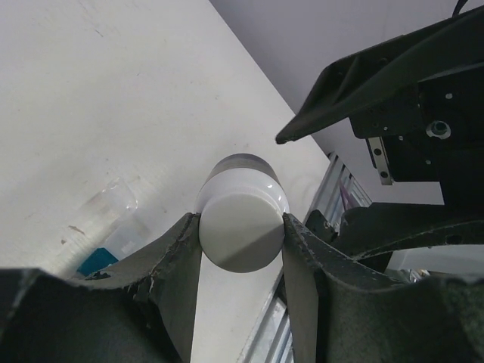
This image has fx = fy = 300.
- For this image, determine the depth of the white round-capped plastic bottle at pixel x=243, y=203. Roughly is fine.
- 13 cm
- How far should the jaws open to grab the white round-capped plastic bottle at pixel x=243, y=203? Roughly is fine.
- 4 cm
